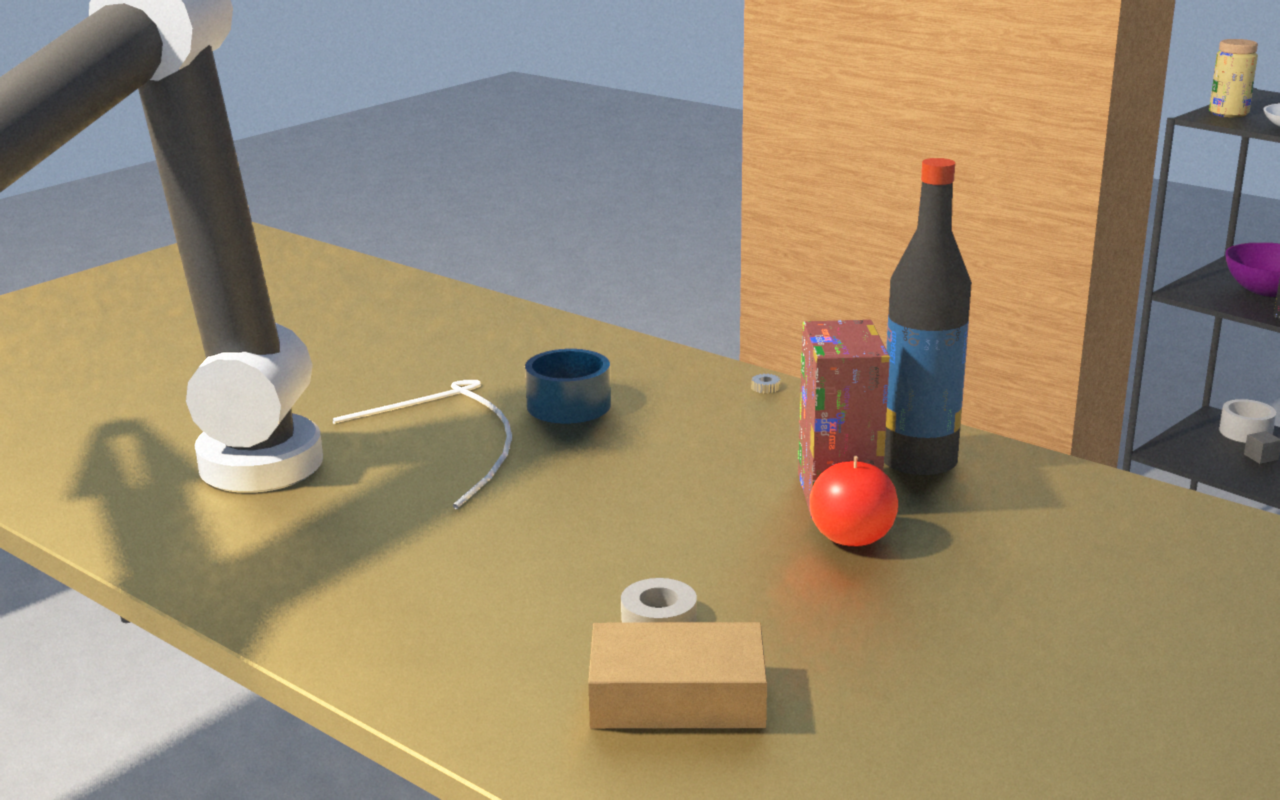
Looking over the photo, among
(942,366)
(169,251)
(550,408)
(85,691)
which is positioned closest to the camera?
(942,366)

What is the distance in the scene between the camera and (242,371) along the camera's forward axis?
1.426m

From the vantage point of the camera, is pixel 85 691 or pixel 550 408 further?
pixel 85 691

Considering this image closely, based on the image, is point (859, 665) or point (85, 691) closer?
point (859, 665)

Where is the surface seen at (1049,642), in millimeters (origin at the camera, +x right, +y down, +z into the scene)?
(325, 193, 1214)

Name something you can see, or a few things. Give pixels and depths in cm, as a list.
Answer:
- bottle (928, 335): 142.6 cm

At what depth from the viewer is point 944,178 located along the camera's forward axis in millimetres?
1389

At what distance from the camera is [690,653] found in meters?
1.134

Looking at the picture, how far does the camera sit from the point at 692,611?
123.7 centimetres

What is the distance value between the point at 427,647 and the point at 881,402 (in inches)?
17.91

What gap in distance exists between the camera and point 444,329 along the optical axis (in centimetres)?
186.0

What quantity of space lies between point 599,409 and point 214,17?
0.551 meters

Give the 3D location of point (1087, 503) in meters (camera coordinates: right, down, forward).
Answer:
(0.418, 0.097, 1.427)

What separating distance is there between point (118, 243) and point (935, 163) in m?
4.273

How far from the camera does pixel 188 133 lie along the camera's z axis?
135.4 centimetres

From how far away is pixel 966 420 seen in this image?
3.365 meters

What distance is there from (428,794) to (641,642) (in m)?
1.443

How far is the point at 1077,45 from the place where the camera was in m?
2.926
